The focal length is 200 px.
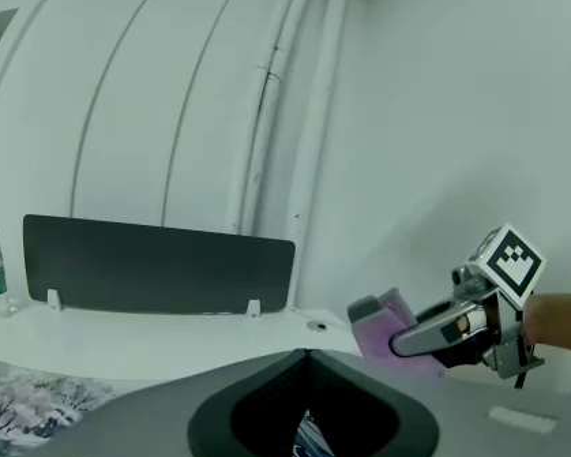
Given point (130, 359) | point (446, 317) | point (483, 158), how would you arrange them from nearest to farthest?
point (446, 317), point (130, 359), point (483, 158)

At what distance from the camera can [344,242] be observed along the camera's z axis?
2.325ft

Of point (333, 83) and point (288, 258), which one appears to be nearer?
point (288, 258)

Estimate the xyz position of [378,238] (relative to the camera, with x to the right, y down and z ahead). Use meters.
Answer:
(0.288, 0.026, 0.601)

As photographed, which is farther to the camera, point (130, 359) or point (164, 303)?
point (164, 303)

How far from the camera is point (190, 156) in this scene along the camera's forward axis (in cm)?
62.9

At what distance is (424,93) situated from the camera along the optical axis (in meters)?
0.507

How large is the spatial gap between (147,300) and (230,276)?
24.6cm

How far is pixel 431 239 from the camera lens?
460mm

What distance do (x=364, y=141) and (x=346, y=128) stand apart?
0.342 ft

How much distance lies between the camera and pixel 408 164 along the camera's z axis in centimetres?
54.4

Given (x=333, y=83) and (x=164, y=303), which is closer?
(x=164, y=303)

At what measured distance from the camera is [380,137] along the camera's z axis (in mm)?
632

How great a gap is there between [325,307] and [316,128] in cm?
66.8

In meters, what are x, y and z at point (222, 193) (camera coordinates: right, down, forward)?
(-0.210, -0.121, 0.684)

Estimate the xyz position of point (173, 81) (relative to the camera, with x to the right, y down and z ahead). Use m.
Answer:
(-0.370, -0.489, 0.574)

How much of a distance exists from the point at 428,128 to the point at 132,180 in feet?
2.913

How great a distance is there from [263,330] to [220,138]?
0.625 m

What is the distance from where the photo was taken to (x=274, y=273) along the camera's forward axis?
0.633m

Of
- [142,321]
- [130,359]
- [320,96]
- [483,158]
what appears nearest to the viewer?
[130,359]

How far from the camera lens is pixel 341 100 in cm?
73.6

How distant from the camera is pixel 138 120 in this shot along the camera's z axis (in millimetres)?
547

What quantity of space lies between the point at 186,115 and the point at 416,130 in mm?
715
